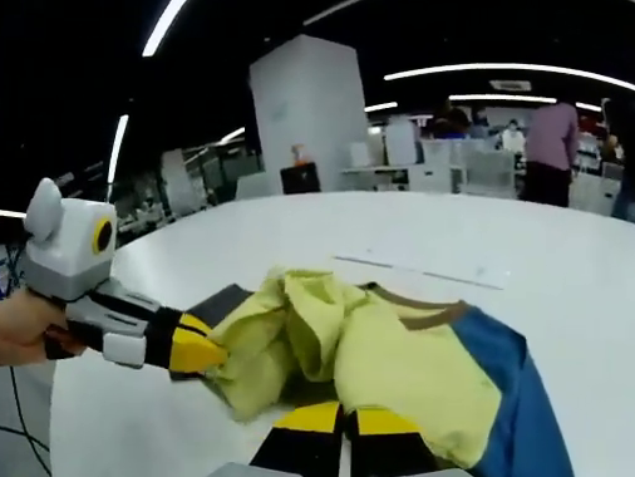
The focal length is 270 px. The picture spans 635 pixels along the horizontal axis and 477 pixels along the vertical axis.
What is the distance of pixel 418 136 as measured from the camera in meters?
2.18

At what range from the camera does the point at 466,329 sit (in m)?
0.22

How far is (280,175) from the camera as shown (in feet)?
9.21

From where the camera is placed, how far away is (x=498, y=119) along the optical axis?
4.29 meters

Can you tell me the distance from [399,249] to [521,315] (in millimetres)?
255

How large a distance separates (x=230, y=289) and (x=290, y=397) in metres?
0.24

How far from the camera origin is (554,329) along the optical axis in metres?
0.19

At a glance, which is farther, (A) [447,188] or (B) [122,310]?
(A) [447,188]

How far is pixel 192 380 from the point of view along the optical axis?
23.0 cm

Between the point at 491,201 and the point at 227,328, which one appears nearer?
the point at 227,328

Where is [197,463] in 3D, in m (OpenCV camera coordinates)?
(-0.099, 0.166, 0.134)

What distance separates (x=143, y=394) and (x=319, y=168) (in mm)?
2735

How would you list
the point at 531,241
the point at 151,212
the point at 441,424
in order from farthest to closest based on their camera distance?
the point at 151,212, the point at 531,241, the point at 441,424

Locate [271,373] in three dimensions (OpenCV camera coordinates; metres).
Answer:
(-0.038, 0.105, 0.190)

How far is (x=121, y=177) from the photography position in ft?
13.19

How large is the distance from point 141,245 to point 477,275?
1.34 metres

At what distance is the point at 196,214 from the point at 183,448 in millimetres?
1625

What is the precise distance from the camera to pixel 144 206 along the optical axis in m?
4.41

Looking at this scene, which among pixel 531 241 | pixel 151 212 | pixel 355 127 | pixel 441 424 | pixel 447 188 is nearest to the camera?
pixel 441 424

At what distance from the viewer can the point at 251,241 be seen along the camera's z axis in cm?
67.8

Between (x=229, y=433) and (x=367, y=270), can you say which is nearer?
(x=229, y=433)

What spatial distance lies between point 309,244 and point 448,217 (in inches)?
13.25

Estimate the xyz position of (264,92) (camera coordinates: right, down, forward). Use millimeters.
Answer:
(-678, -1826, 2902)
